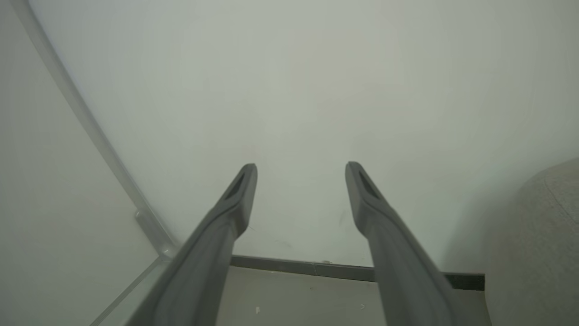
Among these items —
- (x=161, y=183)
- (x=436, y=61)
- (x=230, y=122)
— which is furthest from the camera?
(x=161, y=183)

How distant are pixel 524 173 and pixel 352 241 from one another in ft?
0.999

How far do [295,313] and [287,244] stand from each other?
0.157 metres

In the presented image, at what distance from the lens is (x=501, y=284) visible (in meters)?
0.263

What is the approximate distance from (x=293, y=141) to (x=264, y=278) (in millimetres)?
437

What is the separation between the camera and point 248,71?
0.378 m

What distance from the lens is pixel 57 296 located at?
0.479 m

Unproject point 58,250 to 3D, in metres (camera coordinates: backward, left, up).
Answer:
(-0.497, 0.541, -0.208)

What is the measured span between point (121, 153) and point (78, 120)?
13.0 centimetres

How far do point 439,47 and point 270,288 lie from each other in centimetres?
63.1

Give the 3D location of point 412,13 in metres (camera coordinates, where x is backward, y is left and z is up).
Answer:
(-0.268, -0.154, 0.184)

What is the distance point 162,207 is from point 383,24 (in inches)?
27.39

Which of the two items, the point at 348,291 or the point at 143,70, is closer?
the point at 143,70

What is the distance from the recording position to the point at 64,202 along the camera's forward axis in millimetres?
521

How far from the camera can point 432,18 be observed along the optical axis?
26.3cm

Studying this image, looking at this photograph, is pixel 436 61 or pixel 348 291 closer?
pixel 436 61

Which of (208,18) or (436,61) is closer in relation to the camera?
(436,61)

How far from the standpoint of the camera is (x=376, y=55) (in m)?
0.302

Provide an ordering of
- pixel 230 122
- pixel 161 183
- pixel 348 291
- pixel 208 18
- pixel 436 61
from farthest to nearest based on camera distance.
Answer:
pixel 161 183
pixel 348 291
pixel 230 122
pixel 208 18
pixel 436 61

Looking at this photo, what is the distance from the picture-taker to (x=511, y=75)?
260 millimetres

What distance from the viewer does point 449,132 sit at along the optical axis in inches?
12.37

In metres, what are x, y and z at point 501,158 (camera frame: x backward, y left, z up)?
(-0.304, -0.303, 0.005)

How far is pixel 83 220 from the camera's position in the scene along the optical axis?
1.808 ft
